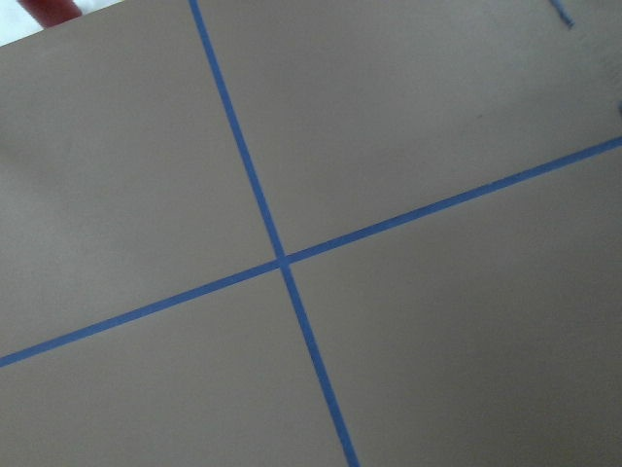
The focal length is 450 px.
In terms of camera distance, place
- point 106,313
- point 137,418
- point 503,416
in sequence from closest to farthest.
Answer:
1. point 503,416
2. point 137,418
3. point 106,313

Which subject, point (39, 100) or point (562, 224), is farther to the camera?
point (39, 100)

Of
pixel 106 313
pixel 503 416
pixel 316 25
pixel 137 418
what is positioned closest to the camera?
pixel 503 416

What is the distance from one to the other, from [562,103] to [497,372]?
295 millimetres

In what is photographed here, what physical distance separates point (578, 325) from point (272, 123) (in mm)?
377

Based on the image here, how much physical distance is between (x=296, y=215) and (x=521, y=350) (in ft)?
0.845

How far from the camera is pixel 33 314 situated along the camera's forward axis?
0.481m

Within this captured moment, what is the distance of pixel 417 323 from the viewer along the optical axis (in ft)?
1.458

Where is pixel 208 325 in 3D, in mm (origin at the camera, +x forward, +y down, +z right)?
(462, 91, -105)

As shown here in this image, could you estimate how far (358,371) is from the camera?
17.26 inches

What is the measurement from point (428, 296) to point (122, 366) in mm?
317

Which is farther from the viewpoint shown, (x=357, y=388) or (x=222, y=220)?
(x=222, y=220)

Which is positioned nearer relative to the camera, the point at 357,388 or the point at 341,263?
the point at 357,388

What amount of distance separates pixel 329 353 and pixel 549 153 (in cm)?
31.0

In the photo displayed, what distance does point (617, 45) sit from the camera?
50.1cm

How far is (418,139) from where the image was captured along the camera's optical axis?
0.492m

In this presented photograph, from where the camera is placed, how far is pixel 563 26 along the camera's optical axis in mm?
512

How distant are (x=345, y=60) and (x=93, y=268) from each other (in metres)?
0.365

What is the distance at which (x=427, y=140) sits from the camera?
0.491 meters

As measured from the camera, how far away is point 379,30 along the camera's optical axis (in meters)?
0.531

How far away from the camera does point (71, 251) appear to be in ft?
1.625

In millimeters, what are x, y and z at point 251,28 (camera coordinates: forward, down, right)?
(547, -251, -73)

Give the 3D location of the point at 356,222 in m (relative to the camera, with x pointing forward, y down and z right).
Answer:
(0.475, -0.015, 0.047)
